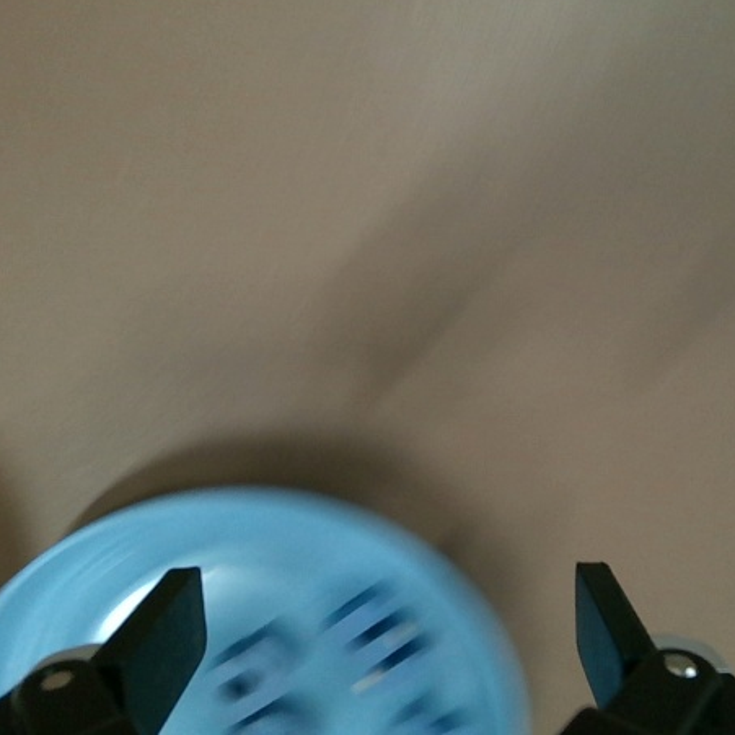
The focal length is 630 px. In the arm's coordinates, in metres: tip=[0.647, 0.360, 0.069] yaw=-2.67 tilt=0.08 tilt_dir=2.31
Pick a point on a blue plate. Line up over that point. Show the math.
Blue plate: pixel (347, 629)
Going straight down, the gripper lands at: (396, 469)
Error right in the image ≈ -0.019 m
Error up in the image ≈ -0.058 m
Image right, in the arm's axes = (cos(yaw), sin(yaw)) = (cos(-2.67), sin(-2.67)) = (-0.891, -0.454)
Image up, in the arm's axes = (-sin(yaw), cos(yaw)) = (0.454, -0.891)
Move = error right × image right + error up × image up = -0.019 × (-0.891, -0.454) + (-0.058) × (0.454, -0.891) = (-0.009, 0.060) m
Target = tip + move = (0.647, 0.360) + (-0.009, 0.060) = (0.638, 0.420) m
Distance to move = √((-0.009)² + 0.060²) = 0.061 m
Lined up already (within 0.02 m)? 0.061 ≥ 0.02, so no
